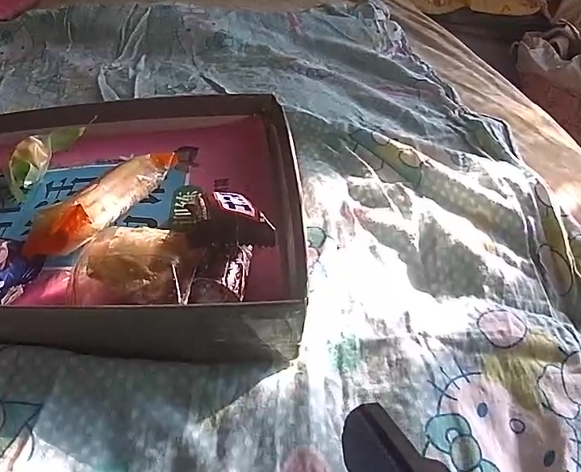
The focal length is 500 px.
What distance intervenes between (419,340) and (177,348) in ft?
0.40

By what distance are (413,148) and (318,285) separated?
14.8 centimetres

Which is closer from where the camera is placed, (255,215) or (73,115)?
(255,215)

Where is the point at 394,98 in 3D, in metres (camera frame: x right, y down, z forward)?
(0.115, -0.142, 0.500)

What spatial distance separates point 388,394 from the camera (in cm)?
22.0

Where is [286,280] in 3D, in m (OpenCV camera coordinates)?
(-0.002, 0.023, 0.254)

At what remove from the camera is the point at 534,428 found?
0.686 feet

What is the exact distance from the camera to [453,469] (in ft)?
0.62

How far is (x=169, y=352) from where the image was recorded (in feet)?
0.72

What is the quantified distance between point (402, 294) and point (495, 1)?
157.6 cm

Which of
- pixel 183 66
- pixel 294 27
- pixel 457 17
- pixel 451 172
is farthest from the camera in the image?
pixel 457 17

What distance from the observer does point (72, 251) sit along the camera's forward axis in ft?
0.81

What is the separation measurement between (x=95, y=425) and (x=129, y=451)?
20mm

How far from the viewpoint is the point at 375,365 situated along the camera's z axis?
23.4 cm

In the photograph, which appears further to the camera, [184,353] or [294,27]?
[294,27]

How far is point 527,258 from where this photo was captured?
0.30 meters

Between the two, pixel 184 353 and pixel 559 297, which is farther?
pixel 559 297

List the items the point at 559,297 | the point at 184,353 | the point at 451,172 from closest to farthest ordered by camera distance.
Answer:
the point at 184,353 → the point at 559,297 → the point at 451,172

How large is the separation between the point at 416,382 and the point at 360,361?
0.098 ft

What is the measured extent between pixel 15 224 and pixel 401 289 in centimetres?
24.6

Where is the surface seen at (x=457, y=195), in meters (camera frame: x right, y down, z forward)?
(0.116, -0.028, 0.328)

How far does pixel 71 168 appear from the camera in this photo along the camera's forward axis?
1.134ft

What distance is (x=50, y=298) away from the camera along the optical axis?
239 millimetres
